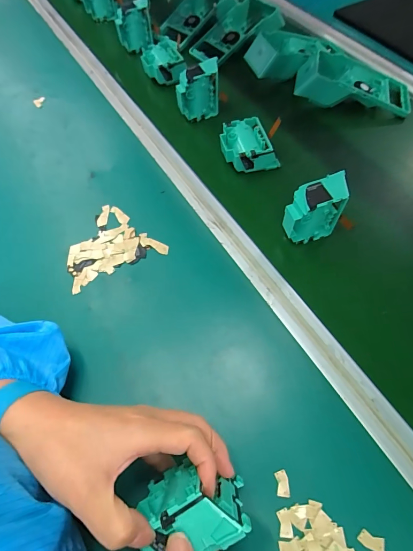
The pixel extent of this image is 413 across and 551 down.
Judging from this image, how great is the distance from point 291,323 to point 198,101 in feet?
1.265

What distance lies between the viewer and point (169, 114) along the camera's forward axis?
1.952 feet

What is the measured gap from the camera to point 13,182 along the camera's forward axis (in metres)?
0.485

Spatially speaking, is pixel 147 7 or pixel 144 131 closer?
pixel 144 131

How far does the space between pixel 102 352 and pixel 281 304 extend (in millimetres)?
214

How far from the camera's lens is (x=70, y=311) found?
1.282 ft

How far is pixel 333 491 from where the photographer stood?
294mm

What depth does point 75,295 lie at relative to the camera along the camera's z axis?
400 mm

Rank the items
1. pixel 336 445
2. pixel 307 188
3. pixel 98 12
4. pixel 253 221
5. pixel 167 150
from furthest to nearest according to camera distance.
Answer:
pixel 98 12 > pixel 167 150 > pixel 253 221 > pixel 307 188 > pixel 336 445

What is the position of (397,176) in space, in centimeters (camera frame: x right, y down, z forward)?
(28.8, -15.0, 49.4)

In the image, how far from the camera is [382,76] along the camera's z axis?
0.581m

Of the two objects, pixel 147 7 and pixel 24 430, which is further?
pixel 147 7

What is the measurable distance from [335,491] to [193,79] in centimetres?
55.1

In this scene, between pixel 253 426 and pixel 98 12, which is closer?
pixel 253 426

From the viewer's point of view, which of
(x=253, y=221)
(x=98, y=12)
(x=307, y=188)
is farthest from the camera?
(x=98, y=12)

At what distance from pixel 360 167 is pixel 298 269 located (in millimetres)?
206

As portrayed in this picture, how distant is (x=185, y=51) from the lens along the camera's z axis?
0.651 m

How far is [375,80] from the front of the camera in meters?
0.566

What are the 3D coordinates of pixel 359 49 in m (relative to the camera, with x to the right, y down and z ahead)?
(0.305, -0.450, 0.652)

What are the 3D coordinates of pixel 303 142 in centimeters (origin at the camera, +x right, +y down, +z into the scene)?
(15.8, -21.7, 53.1)

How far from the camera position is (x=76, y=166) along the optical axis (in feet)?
1.649

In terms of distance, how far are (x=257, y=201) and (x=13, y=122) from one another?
0.445m

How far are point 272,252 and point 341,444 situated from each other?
9.40 inches
